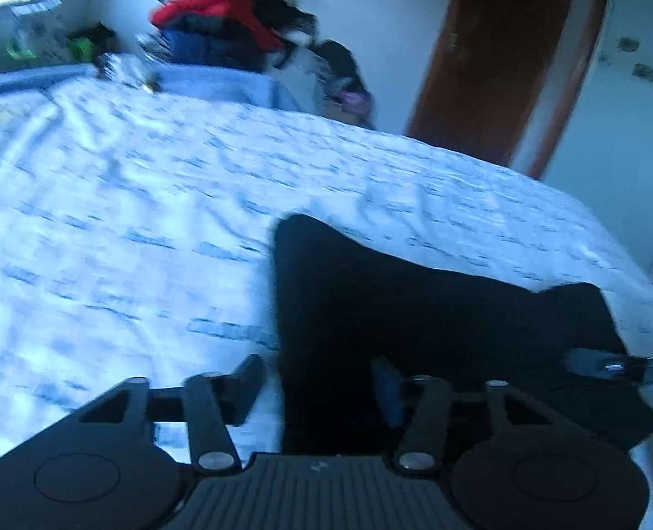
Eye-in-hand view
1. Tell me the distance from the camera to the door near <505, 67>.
approx. 182.2 centimetres
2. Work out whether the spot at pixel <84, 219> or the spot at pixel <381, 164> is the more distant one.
the spot at pixel <381, 164>
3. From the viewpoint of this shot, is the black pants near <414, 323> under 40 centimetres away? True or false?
true
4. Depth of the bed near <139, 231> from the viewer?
approx. 23.2 centimetres
